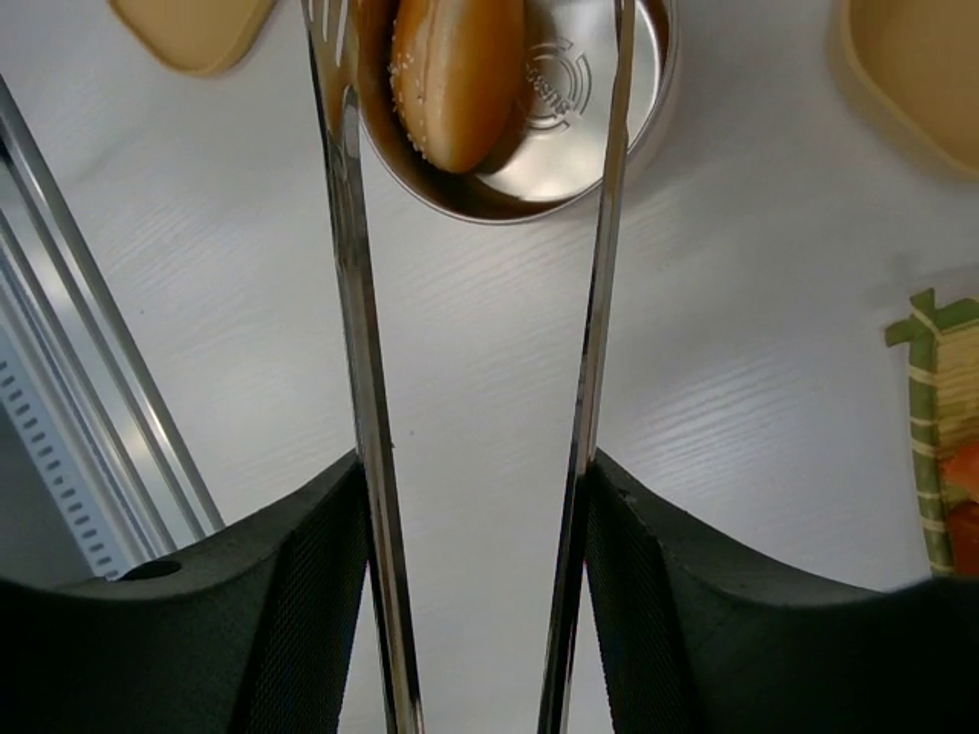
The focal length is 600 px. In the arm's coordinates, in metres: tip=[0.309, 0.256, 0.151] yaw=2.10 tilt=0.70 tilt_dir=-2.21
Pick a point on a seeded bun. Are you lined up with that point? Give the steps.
Seeded bun: pixel (452, 78)
Where the gripper would land if it went straight down: (571, 350)
Gap right in the image ~ -0.037 m
Gap up in the image ~ 0.106 m
Image right, in the arm's axes = (cos(yaw), sin(yaw)) = (cos(2.10), sin(2.10)) = (-0.505, 0.863)
Image up, in the arm's axes = (-sin(yaw), cos(yaw)) = (-0.863, -0.505)
Move = gap right * image right + gap up * image up = -0.037 * (-0.505, 0.863) + 0.106 * (-0.863, -0.505) = (-0.073, -0.085) m
Goal = tip + move = (0.309, 0.256) + (-0.073, -0.085) = (0.236, 0.171) m
Length of the move = sqrt((-0.073)**2 + (-0.085)**2) = 0.112 m
Lined up (within 0.02 m)? 0.112 >= 0.02, so no
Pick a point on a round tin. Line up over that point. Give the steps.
Round tin: pixel (569, 92)
Where the gripper would land if it went straight down: (571, 350)
Gap right in the image ~ -0.004 m
Gap up in the image ~ 0.111 m
Image right, in the arm's axes = (cos(yaw), sin(yaw)) = (cos(2.10), sin(2.10)) = (-0.505, 0.863)
Image up, in the arm's axes = (-sin(yaw), cos(yaw)) = (-0.863, -0.505)
Move = gap right * image right + gap up * image up = -0.004 * (-0.505, 0.863) + 0.111 * (-0.863, -0.505) = (-0.094, -0.060) m
Goal = tip + move = (0.309, 0.256) + (-0.094, -0.060) = (0.215, 0.196) m
Length of the move = sqrt((-0.094)**2 + (-0.060)**2) = 0.112 m
Lined up before moving (within 0.02 m)? 0.112 >= 0.02, so no
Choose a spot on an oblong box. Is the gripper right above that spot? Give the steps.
Oblong box: pixel (918, 63)
Where the gripper would land if it went straight down: (571, 350)
Gap right in the image ~ 0.120 m
Gap up in the image ~ 0.114 m
Image right, in the arm's axes = (cos(yaw), sin(yaw)) = (cos(2.10), sin(2.10)) = (-0.505, 0.863)
Image up, in the arm's axes = (-sin(yaw), cos(yaw)) = (-0.863, -0.505)
Move = gap right * image right + gap up * image up = 0.120 * (-0.505, 0.863) + 0.114 * (-0.863, -0.505) = (-0.159, 0.046) m
Goal = tip + move = (0.309, 0.256) + (-0.159, 0.046) = (0.150, 0.302) m
Length of the move = sqrt((-0.159)**2 + 0.046**2) = 0.166 m
Lined up (within 0.02 m)? 0.166 >= 0.02, so no
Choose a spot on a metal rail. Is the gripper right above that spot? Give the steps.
Metal rail: pixel (77, 352)
Where the gripper would land if it went straight down: (571, 350)
Gap right in the image ~ -0.325 m
Gap up in the image ~ -0.027 m
Image right, in the arm's axes = (cos(yaw), sin(yaw)) = (cos(2.10), sin(2.10)) = (-0.505, 0.863)
Image up, in the arm's axes = (-sin(yaw), cos(yaw)) = (-0.863, -0.505)
Move = gap right * image right + gap up * image up = -0.325 * (-0.505, 0.863) + (-0.027) * (-0.863, -0.505) = (0.187, -0.267) m
Goal = tip + move = (0.309, 0.256) + (0.187, -0.267) = (0.496, -0.011) m
Length of the move = sqrt(0.187**2 + (-0.267)**2) = 0.326 m
Lined up (within 0.02 m)? 0.326 >= 0.02, so no
